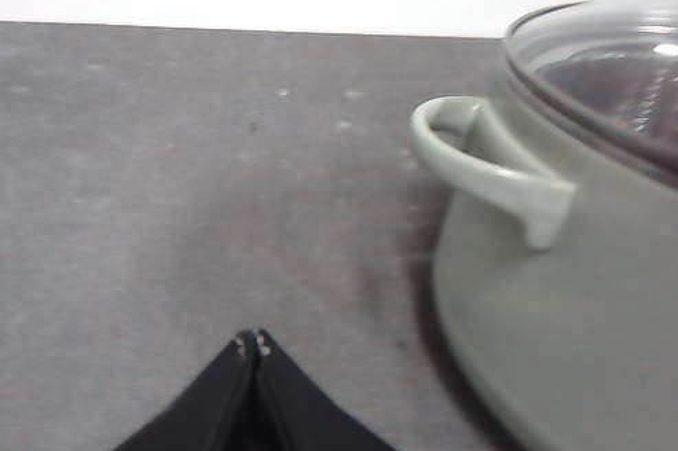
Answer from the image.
> the 3d offset from hand to the lid at (597,51) in hand frame
[centimetres] Round it. Format: JSON Positive means right and up and forward.
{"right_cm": 17, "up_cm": 4, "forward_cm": 20}
> how far forward along the gripper's axis is the handle at (527,189) relative to the finger tips
[centimetres] Round it. Format: JSON
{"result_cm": 7}
> need to line the fingers up with the handle at (527,189), which way, left or right? Format: JSON
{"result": "right"}
